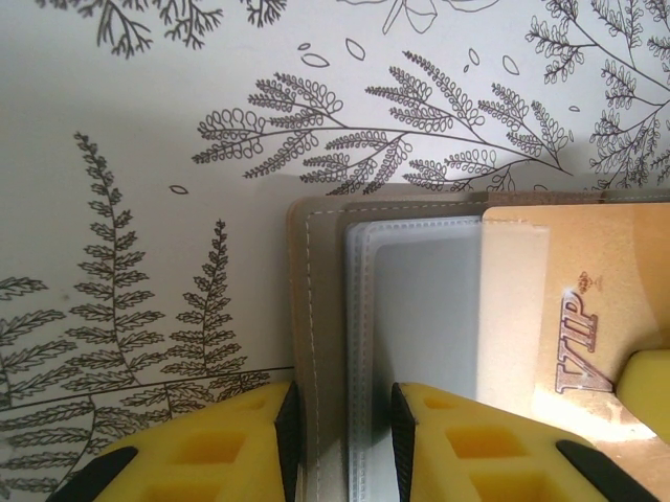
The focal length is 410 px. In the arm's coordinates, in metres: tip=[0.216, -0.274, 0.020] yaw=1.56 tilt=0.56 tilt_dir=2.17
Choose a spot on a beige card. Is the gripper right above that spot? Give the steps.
Beige card: pixel (586, 293)
Where the gripper would land: (346, 400)
Offset right in the picture ≈ 0.064 m
Offset up in the picture ≈ 0.021 m
Picture right, in the arm's axes = (cos(yaw), sin(yaw)) = (cos(1.56), sin(1.56)) = (0.011, 1.000)
Picture up, in the arm's axes = (-sin(yaw), cos(yaw)) = (-1.000, 0.011)
Move = offset right · picture right + offset up · picture up = 0.064 · (0.011, 1.000) + 0.021 · (-1.000, 0.011) = (-0.020, 0.064) m
New position = tip + move = (0.216, -0.274) + (-0.020, 0.064) = (0.196, -0.210) m
Distance to move = √((-0.020)² + 0.064²) = 0.067 m
Lined up (within 0.02 m)? 0.067 ≥ 0.02, so no
